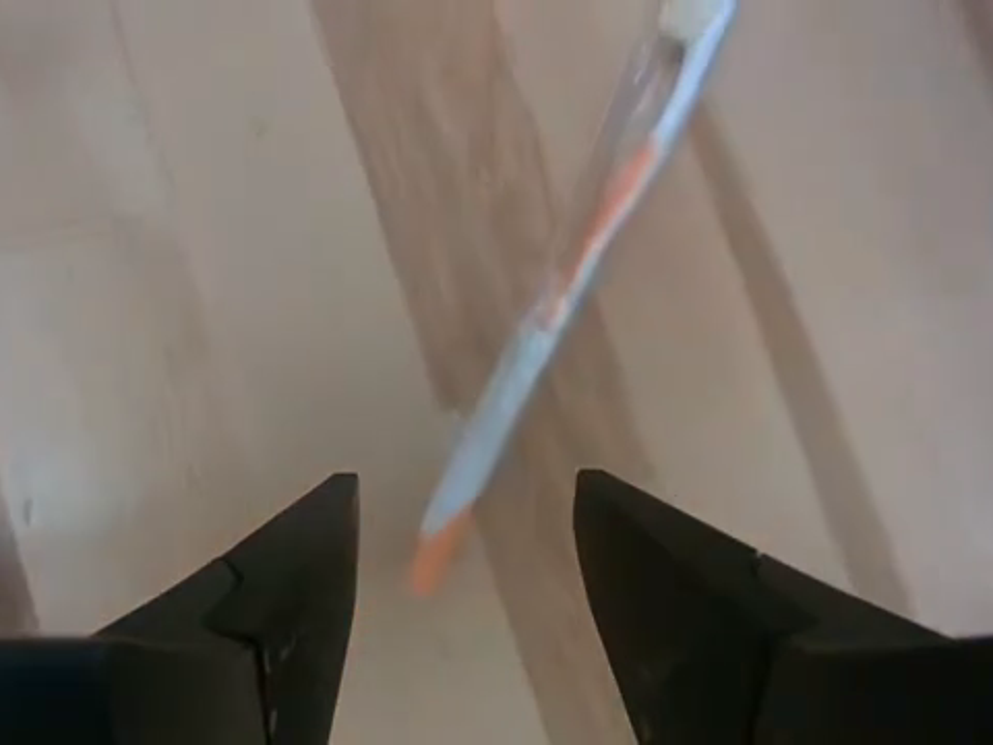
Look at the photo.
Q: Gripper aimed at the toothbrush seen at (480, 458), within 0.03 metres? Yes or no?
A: Yes.
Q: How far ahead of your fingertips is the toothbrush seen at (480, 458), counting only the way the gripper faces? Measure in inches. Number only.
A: 1.4
